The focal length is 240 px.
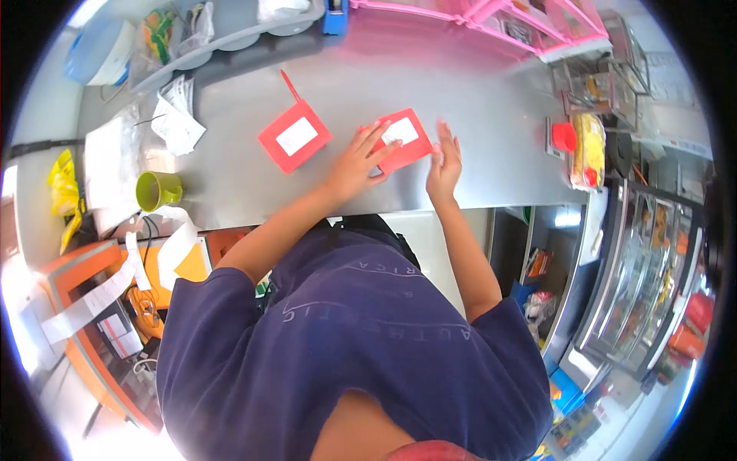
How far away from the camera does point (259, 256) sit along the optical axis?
1.079ft

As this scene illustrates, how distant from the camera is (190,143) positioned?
0.407 metres

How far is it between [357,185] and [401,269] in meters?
0.162

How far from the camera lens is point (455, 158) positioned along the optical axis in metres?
0.382

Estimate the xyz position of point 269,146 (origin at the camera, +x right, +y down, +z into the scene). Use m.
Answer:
(-0.155, -0.149, 0.358)

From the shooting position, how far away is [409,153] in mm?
389

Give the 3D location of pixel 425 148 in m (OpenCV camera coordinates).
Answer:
(0.115, -0.154, 0.391)

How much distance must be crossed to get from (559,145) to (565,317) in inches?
34.67

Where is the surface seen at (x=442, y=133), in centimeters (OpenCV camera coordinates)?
(14.2, -17.7, 36.9)

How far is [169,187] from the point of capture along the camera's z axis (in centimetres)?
39.1

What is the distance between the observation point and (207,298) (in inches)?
8.86

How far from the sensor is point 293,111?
1.133 feet

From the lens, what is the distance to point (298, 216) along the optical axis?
37.4 centimetres

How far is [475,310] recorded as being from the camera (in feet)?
1.259
